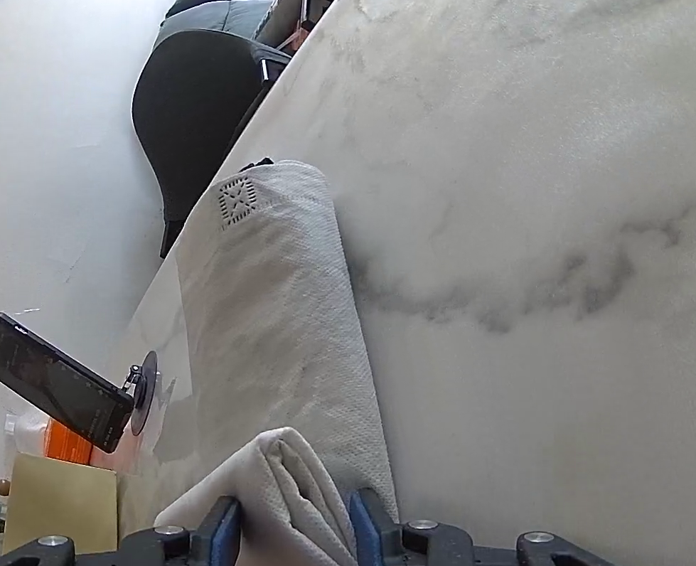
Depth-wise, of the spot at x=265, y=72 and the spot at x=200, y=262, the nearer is the spot at x=200, y=262.
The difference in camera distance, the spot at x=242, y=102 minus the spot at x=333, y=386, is ninety-eight centimetres.
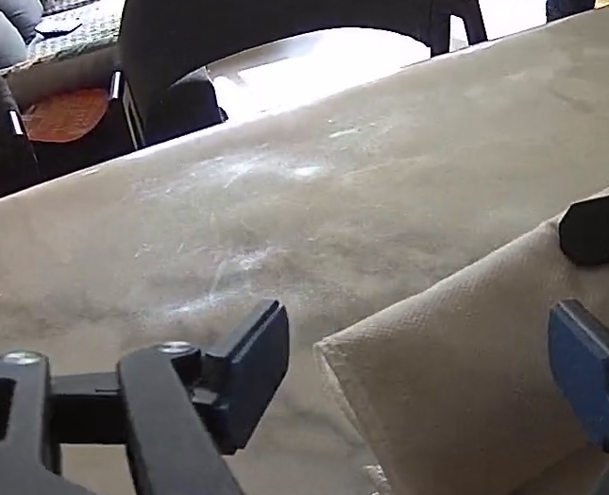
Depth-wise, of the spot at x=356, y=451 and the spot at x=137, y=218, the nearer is the spot at x=356, y=451.
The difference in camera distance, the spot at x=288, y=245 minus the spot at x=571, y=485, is thirteen centimetres.
